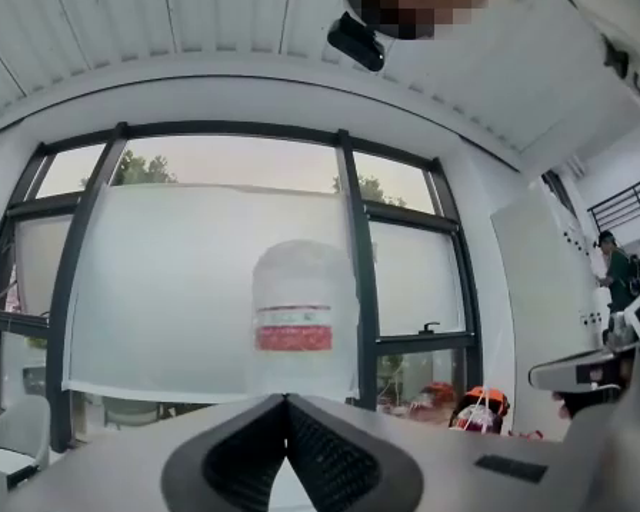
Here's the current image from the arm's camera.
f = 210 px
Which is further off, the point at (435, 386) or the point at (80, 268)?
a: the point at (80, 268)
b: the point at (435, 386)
b: the point at (435, 386)
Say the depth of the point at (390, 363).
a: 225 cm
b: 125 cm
b: 125 cm
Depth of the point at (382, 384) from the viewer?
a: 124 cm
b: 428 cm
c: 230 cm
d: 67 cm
a: 124 cm
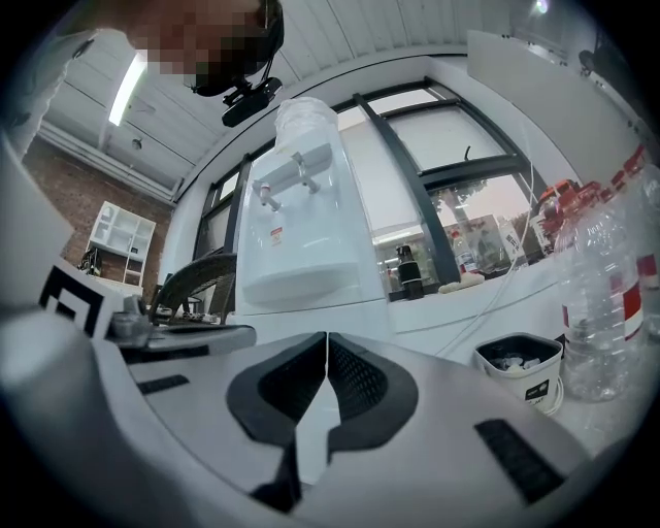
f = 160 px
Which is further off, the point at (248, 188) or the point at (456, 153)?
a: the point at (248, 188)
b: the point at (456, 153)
b: the point at (456, 153)
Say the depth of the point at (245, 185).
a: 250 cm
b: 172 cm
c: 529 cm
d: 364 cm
b: 172 cm
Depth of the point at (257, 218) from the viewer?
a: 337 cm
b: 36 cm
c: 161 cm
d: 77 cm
b: 36 cm
